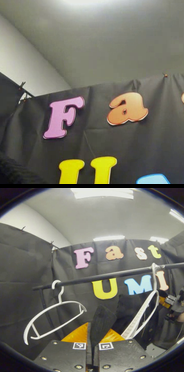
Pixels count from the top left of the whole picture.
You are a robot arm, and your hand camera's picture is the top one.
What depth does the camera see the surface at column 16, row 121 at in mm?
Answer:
1269 mm
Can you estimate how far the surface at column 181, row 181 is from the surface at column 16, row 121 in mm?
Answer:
1280 mm
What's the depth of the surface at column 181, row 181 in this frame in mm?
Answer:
475 mm
